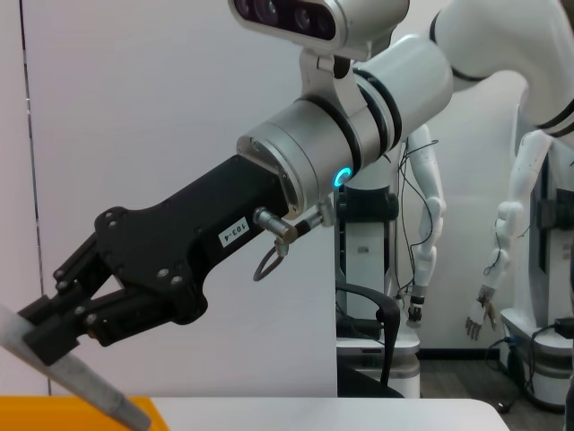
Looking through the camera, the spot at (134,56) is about 706 mm away.
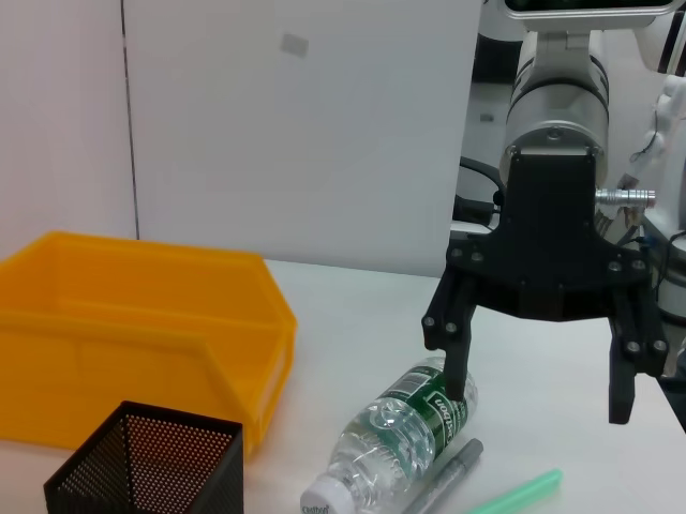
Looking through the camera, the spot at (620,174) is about 2753 mm away.
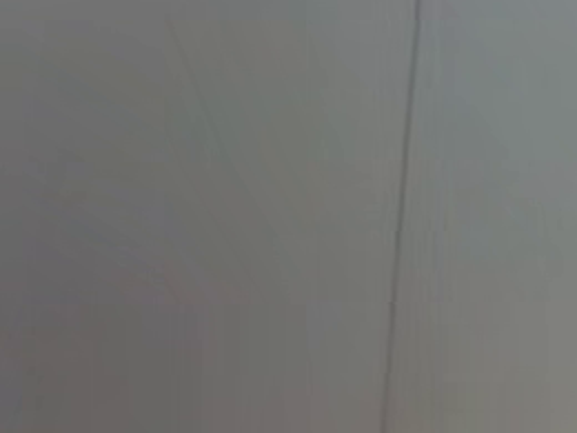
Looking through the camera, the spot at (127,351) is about 535 mm away.
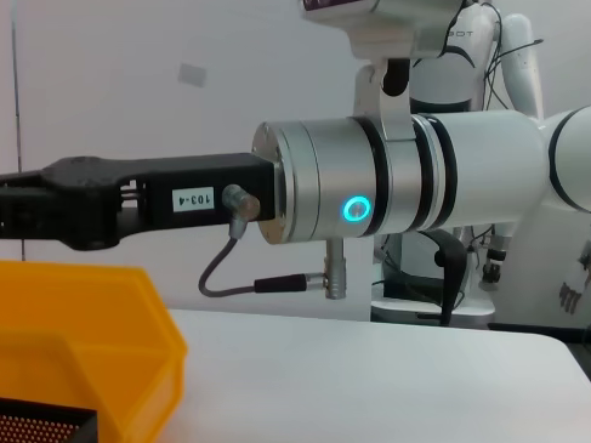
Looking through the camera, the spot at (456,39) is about 2161 mm away.
